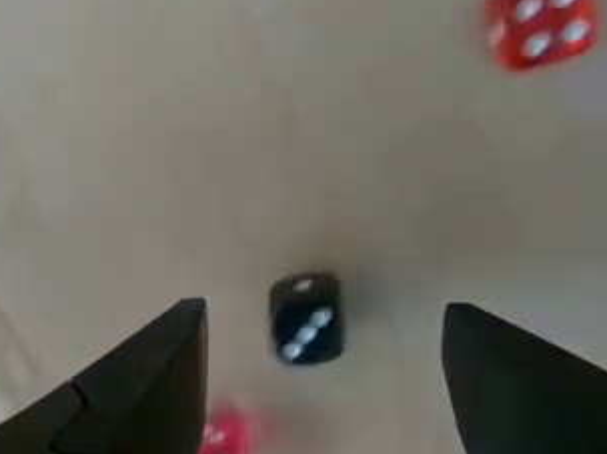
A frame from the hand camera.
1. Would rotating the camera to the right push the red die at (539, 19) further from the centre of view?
no
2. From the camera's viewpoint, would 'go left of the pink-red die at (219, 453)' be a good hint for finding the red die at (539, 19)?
no
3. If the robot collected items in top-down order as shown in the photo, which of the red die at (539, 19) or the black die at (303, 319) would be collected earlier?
the red die
